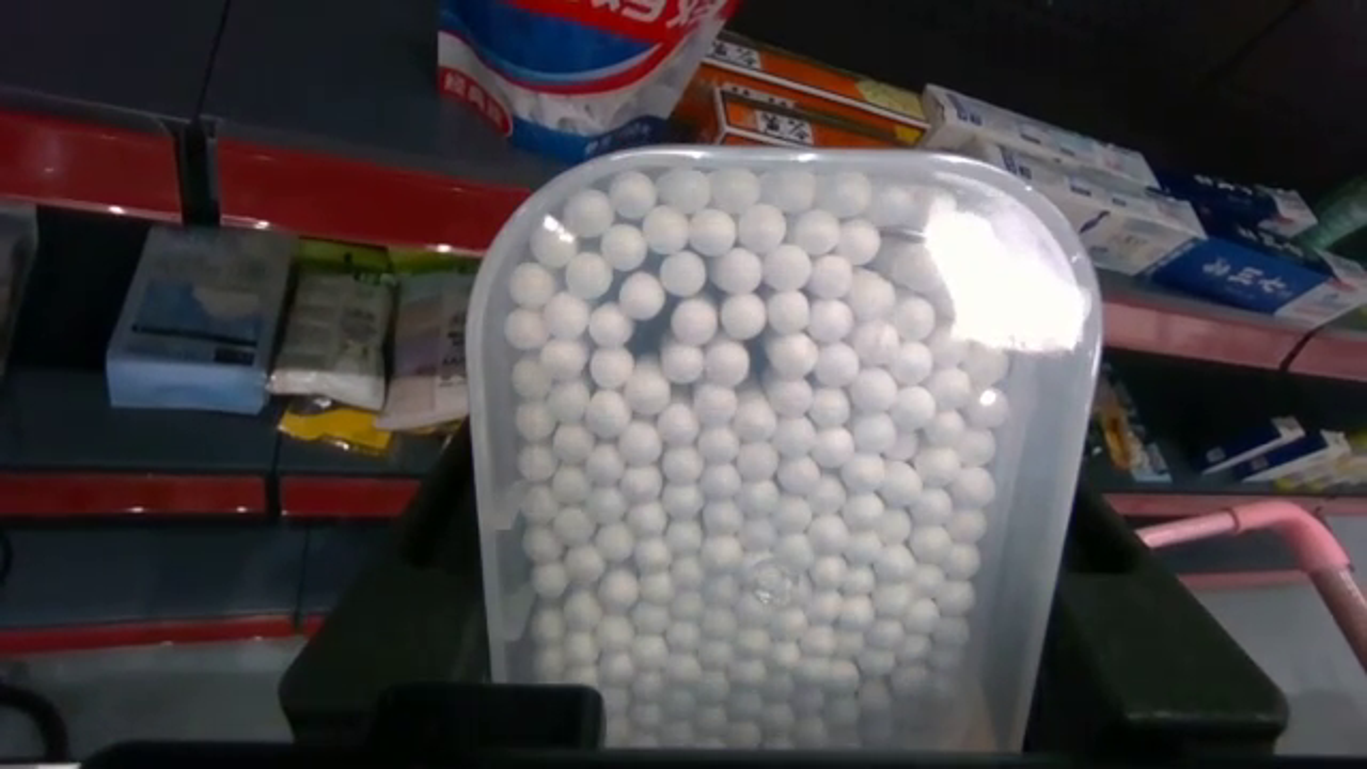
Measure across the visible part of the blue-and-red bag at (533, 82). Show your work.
Physical span ≈ 13.3 cm
Edge pixels: (438, 82), (688, 82)
Span in the image = 688 - 438 = 250 px
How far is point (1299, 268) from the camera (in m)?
0.579
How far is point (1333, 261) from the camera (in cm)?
61.0
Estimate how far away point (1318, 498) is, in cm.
128.6
